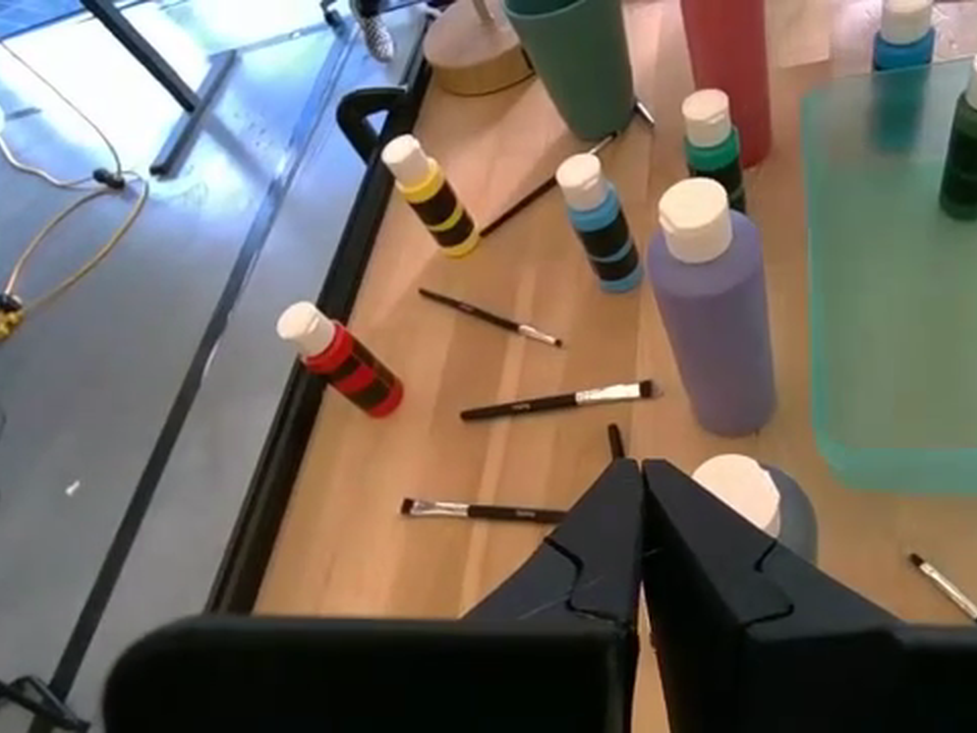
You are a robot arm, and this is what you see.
<question>The white cylinder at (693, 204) is fixed in place. Closer to the camera or farther from it: which way does the green cup have to go to reach it?
(A) closer
(B) farther</question>
<answer>A</answer>
<question>Using the yellow striped bottle as the anchor, say whether the white cylinder is right or left of it in the image.
(A) right
(B) left</question>
<answer>A</answer>
<question>Is the white cylinder too wide to fit between the fingers when they open to 1 centimeter?
(A) Yes
(B) No</question>
<answer>A</answer>
<question>Does sliding the white cylinder across to the yellow striped bottle bring it closer to the camera or take it farther from the camera?
(A) farther
(B) closer</question>
<answer>A</answer>
<question>If the robot picked up the yellow striped bottle and carried it over to the green cup, would it move up or down in the image?
(A) up
(B) down</question>
<answer>A</answer>
<question>In the wrist camera image, which vertical direction is the white cylinder from the green cup? Choose down or up.
(A) up
(B) down</question>
<answer>B</answer>
